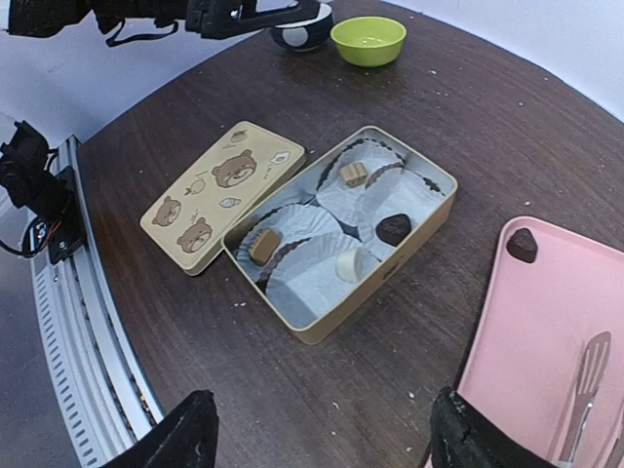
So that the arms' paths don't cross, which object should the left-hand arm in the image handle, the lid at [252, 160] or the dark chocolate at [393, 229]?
The lid.
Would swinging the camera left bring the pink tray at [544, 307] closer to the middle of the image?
No.
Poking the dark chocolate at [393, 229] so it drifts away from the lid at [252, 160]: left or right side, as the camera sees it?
Left.
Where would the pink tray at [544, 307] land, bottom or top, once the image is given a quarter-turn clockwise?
Bottom.
